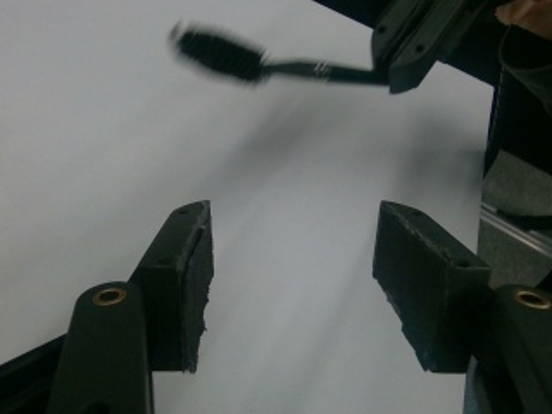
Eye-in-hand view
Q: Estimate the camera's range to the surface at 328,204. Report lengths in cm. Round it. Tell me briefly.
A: Roughly 27 centimeters from the viewpoint.
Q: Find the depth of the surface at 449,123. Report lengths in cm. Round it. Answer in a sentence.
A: It's about 39 centimeters away.
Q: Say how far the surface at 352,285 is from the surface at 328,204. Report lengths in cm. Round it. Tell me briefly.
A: About 6 centimeters.
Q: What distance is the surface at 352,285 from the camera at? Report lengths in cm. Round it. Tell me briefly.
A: 23 centimeters, roughly.
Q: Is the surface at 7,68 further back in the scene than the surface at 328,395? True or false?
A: true
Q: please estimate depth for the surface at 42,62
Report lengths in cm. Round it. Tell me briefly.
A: 27 centimeters.
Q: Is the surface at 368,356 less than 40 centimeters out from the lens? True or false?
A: true
